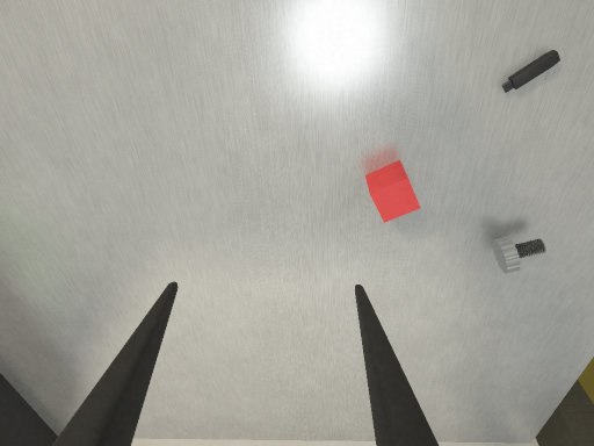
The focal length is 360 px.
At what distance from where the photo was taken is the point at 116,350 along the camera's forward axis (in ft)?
1.75

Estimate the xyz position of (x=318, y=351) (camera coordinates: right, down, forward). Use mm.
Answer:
(31, 185, 520)

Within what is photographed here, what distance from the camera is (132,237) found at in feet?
1.34

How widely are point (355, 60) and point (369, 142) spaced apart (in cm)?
7.2

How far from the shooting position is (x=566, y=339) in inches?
19.24

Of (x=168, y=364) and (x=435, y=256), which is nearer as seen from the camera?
(x=435, y=256)

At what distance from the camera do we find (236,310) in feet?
1.55

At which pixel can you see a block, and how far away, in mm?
[391, 192], 323 mm

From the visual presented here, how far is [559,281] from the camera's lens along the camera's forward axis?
0.43m

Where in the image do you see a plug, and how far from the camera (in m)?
(531, 71), 0.286 m

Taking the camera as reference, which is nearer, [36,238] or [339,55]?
[339,55]

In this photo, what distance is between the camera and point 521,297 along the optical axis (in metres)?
0.45

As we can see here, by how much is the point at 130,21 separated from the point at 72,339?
44.9 centimetres

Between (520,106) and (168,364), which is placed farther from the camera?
(168,364)

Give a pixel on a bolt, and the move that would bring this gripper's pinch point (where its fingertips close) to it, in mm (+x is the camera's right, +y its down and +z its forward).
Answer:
[513,252], offset (230, 6, 226)

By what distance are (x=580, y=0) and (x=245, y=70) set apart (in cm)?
25.7

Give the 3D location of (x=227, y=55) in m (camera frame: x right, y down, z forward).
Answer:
(-0.056, -0.137, 0.294)

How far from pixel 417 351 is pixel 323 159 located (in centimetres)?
33.0

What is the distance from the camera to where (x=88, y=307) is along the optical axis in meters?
0.48

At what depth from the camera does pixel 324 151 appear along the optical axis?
0.34 meters
